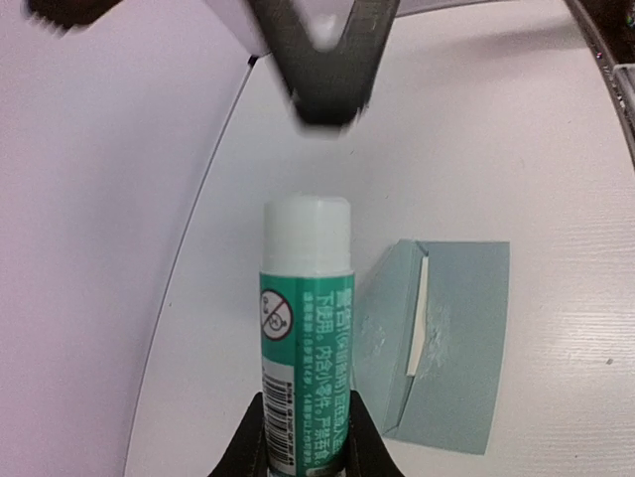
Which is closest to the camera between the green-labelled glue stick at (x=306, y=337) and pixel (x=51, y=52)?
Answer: green-labelled glue stick at (x=306, y=337)
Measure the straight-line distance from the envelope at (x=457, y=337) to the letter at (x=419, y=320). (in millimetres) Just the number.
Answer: 47
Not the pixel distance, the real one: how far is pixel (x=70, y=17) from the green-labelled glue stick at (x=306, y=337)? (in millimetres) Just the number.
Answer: 151
